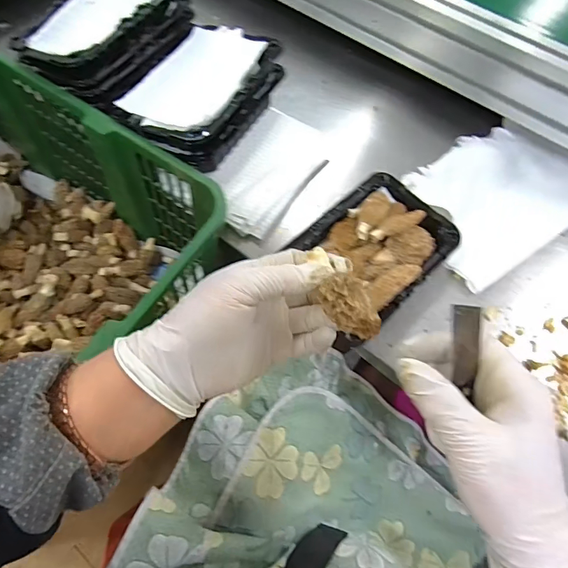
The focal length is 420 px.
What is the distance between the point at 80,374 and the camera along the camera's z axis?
25.2 cm

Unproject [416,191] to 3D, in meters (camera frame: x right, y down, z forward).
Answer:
(0.162, -0.114, 0.510)

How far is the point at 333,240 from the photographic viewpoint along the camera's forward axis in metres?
0.444

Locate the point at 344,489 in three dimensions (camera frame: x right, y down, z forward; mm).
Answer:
(69, 232, 468)

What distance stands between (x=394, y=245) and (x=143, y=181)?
29.8 centimetres

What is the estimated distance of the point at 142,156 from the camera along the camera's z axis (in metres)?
0.449

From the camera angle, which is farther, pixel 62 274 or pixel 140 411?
pixel 62 274

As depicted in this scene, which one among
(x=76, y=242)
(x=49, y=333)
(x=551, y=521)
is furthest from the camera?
(x=76, y=242)

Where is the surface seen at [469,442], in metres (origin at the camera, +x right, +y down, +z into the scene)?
(0.095, 0.081, 0.213)

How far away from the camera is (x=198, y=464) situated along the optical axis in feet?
1.386

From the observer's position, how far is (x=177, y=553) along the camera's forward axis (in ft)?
1.130

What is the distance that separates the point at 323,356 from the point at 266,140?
0.269 metres

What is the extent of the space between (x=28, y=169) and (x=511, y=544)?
2.489ft

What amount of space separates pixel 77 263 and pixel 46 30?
28.6 cm

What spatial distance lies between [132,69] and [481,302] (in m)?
0.468

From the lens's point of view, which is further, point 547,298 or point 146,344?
point 547,298

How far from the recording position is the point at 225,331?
0.249 metres

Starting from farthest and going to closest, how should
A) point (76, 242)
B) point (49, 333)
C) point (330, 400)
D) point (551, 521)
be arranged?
point (76, 242)
point (49, 333)
point (330, 400)
point (551, 521)

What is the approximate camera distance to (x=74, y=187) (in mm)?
639

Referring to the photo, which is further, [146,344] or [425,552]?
[425,552]

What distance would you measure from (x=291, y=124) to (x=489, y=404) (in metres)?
0.418

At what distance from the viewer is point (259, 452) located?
0.419 meters

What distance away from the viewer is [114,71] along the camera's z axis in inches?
18.08
